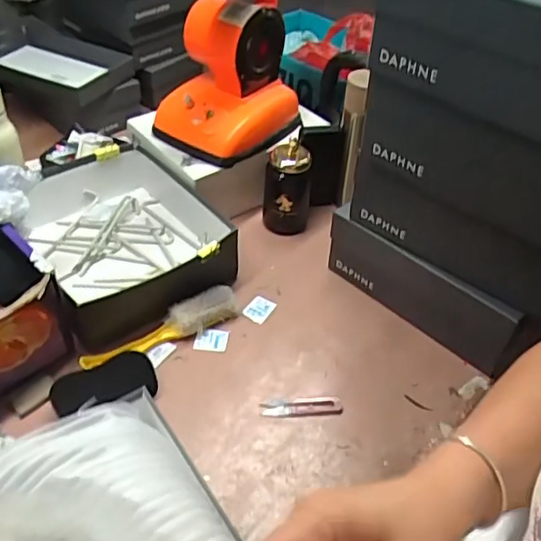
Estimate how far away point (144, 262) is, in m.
0.85
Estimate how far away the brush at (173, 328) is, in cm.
80.3
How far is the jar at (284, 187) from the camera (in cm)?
95.7
